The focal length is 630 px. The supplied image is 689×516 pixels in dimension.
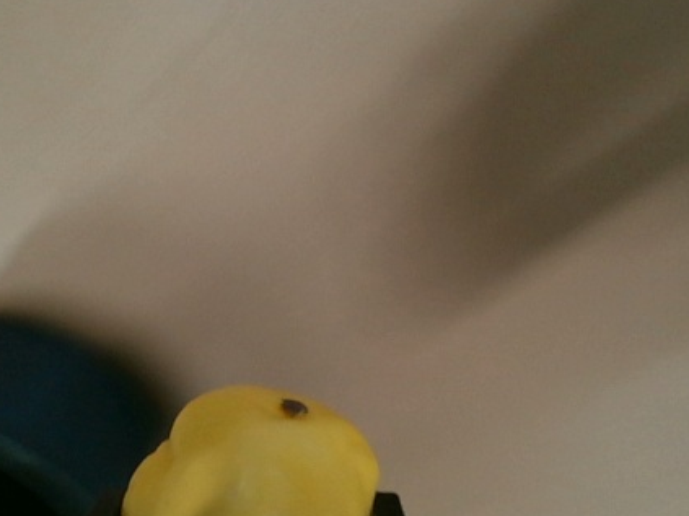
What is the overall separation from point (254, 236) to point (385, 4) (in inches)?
4.50

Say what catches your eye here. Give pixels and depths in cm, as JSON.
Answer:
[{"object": "pot", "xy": [13, 404], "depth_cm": 29.0}]

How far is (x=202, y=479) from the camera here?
124mm

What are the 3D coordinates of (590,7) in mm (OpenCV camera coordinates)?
(79, -81, 214)

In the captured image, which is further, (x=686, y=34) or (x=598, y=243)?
(x=598, y=243)

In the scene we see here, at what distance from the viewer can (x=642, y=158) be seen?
237mm

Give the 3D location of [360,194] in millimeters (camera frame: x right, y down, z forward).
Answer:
(6, -26, 265)

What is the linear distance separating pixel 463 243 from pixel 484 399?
9.1cm

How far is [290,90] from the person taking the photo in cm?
24.6

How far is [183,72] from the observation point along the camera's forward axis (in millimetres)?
249

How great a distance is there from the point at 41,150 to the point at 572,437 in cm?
29.1

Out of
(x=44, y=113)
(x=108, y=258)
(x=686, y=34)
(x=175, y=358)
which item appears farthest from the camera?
(x=175, y=358)

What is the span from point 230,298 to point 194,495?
0.19 metres

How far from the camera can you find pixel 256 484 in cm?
12.4

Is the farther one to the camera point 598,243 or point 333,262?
point 333,262

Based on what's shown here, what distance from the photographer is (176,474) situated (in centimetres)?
12.6

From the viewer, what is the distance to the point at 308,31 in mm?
232

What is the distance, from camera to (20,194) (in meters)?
0.30
